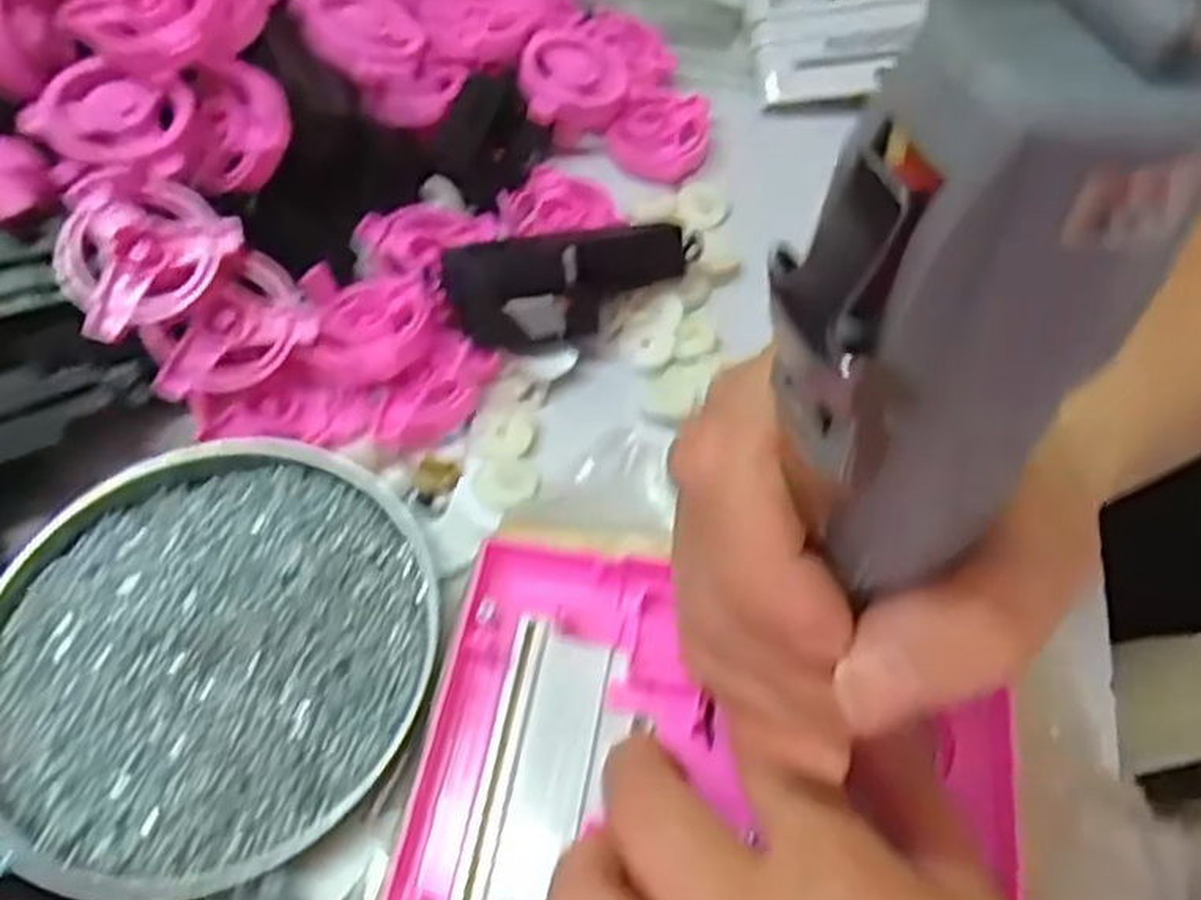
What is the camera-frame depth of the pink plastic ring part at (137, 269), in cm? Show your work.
Opposite edges: (55, 246), (243, 246)
True size parallel to the image plane ≈ 6.5 cm
Size in the image = 243 - 55 = 188 px
Focal length ≈ 970 px
Distance = focal length · true size / size in the image = 970 · 6.5 / 188 = 33.5 cm
